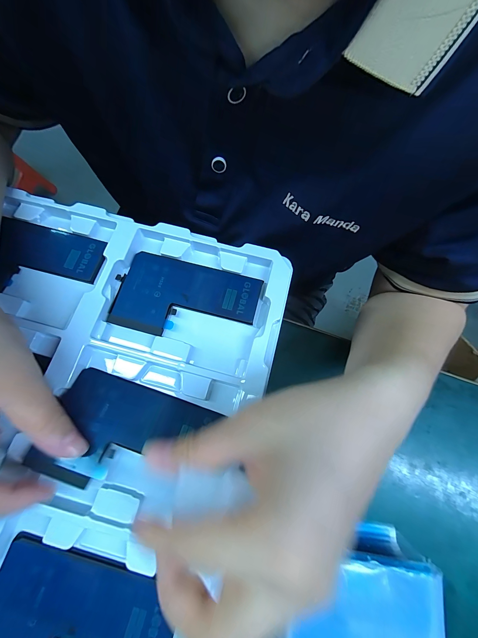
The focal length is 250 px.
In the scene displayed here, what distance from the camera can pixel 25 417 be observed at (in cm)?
13.3

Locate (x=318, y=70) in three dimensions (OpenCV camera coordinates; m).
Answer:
(0.036, -0.112, 0.114)

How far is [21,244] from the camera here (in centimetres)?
21.0

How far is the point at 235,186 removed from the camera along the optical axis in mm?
212

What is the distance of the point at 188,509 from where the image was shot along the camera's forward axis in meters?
0.117

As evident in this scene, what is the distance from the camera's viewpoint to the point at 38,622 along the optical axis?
0.467 feet

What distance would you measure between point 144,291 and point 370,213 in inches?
7.36

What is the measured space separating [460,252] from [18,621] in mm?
365

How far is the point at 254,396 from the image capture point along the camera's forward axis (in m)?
0.175

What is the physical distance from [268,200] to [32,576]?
0.299 metres

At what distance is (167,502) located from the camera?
4.86 inches

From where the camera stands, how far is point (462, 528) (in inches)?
9.81

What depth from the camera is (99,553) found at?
15.2 centimetres

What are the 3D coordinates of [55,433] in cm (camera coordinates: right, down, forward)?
(-10.5, 6.5, 14.3)

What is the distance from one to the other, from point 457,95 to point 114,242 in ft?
0.770

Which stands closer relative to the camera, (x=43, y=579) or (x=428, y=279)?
(x=43, y=579)

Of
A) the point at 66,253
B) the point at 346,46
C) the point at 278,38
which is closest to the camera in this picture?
the point at 346,46

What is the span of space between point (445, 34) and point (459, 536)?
384 mm

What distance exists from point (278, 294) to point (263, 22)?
6.09 inches

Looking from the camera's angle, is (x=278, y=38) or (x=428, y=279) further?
(x=428, y=279)

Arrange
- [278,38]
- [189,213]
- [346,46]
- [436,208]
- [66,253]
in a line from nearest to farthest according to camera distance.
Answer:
[346,46], [278,38], [436,208], [66,253], [189,213]

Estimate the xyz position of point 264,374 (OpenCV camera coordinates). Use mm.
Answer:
(19, 39, 180)

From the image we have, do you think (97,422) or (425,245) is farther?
(425,245)
